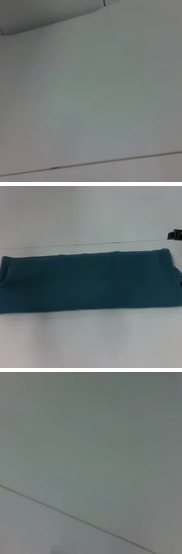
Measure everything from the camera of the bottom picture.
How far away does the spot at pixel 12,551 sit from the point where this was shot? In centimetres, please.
27.0

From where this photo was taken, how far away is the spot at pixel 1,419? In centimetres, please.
36.7

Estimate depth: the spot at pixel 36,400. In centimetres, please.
42.8

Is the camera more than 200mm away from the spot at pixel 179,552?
yes

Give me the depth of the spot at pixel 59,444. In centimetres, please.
39.4

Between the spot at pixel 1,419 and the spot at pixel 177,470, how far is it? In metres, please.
0.266

